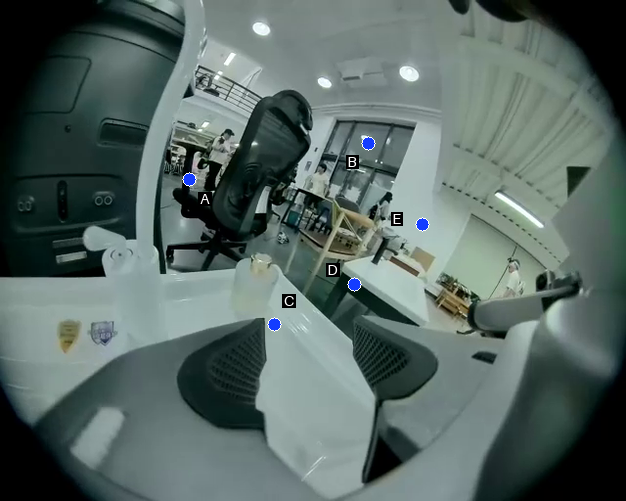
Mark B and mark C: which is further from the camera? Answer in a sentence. As for mark B and mark C, the farther away is mark B.
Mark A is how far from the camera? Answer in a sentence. In camera coordinates, mark A has a depth of 570 mm.
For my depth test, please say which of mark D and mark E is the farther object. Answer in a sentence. Of mark D and mark E, the more distant from the viewpoint is mark E.
